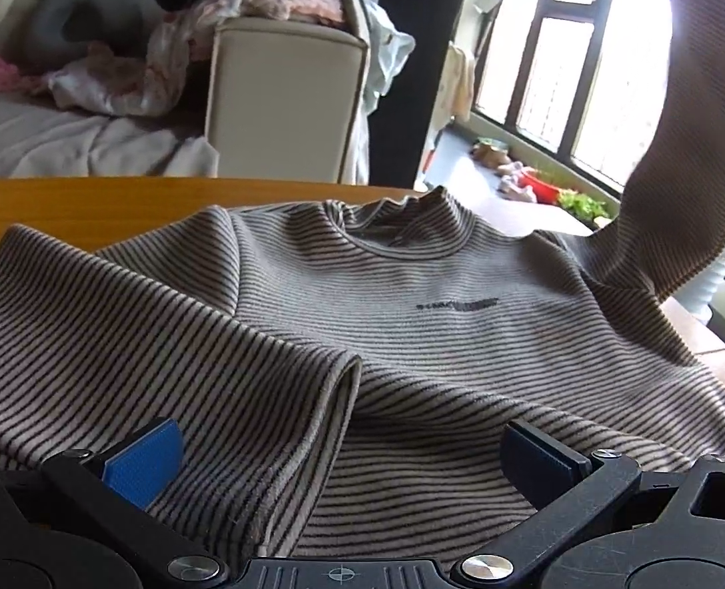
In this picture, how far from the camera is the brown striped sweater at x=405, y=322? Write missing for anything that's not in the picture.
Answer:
About 24.4 cm
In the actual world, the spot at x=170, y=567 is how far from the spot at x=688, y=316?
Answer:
About 44.7 cm
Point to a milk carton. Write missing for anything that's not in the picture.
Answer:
missing
